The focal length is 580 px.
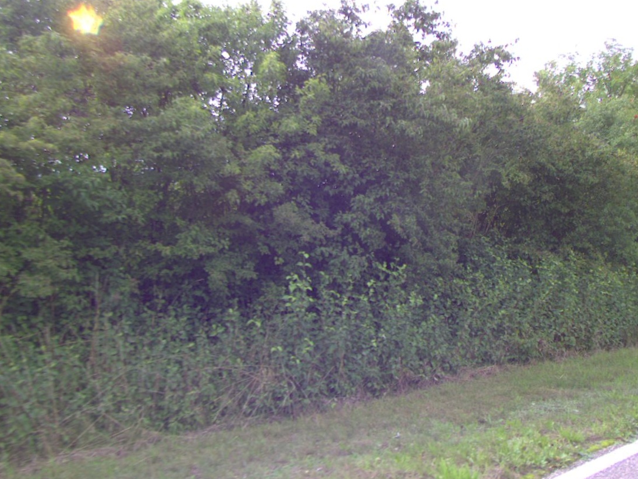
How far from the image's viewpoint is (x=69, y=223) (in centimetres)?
665

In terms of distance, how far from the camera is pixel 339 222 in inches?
295

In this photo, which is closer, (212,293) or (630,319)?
(212,293)

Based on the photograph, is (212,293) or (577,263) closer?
(212,293)

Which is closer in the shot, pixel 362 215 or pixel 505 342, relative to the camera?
pixel 362 215

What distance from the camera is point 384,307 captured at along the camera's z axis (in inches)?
277

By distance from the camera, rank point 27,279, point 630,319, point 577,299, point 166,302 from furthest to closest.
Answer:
point 630,319
point 577,299
point 166,302
point 27,279

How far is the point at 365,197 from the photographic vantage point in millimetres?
7506

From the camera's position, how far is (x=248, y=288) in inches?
314

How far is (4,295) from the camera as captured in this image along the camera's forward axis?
5457 mm

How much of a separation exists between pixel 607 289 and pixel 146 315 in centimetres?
747

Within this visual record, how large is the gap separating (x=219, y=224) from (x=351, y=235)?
6.83 feet

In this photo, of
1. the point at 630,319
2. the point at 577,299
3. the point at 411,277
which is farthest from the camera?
the point at 630,319

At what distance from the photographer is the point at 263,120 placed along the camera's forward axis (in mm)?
6883

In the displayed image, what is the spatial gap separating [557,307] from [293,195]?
15.9ft

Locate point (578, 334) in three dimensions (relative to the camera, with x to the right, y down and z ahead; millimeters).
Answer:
(4100, 1447, 9273)

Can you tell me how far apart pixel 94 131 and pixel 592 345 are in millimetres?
8220

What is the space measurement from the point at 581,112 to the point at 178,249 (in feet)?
35.8

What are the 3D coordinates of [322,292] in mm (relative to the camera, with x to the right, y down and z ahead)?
(44, 655, 7464)

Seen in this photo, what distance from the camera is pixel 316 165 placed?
7515 millimetres

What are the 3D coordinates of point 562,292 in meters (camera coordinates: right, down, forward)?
(3.91, 0.82, 9.43)

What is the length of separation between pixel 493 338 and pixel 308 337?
3153 mm

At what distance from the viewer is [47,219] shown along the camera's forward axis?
5834 mm
